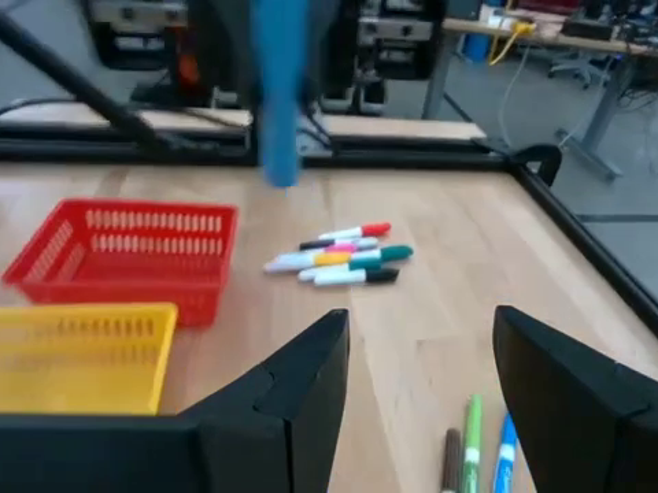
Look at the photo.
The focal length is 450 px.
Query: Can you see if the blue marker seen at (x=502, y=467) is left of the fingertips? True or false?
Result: False.
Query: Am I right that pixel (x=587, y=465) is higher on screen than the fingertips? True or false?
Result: False.
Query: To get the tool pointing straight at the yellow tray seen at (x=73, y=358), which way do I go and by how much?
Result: 229mm left, 129mm down.
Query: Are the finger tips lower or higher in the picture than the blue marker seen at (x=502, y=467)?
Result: Higher.
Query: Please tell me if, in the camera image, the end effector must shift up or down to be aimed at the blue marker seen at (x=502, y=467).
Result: Down.
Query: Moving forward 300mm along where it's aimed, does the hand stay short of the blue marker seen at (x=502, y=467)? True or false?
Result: False.
